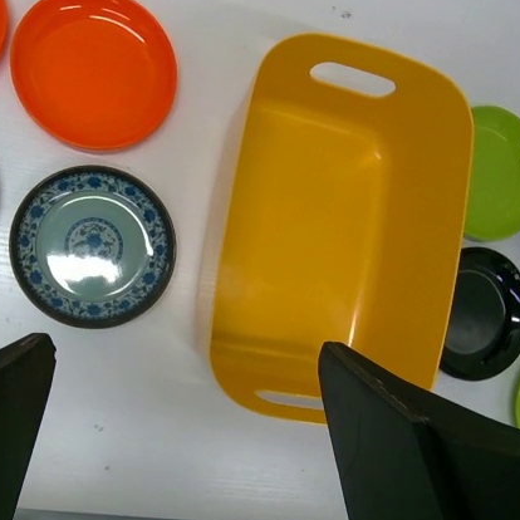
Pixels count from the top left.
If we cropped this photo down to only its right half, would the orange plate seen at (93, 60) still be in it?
no
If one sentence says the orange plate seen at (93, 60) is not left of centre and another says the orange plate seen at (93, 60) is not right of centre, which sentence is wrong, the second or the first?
the first
